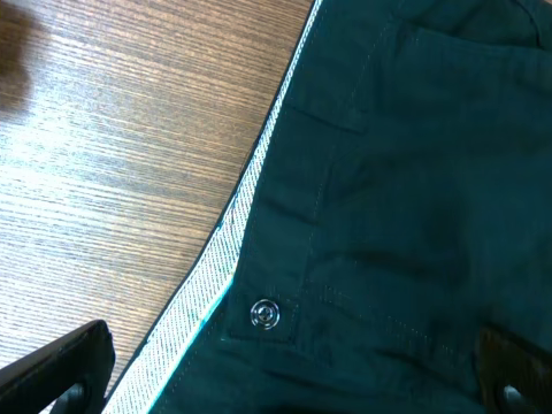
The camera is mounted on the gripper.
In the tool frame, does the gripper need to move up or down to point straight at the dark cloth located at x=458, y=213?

down

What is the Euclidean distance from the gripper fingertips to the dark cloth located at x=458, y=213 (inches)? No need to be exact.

6 in

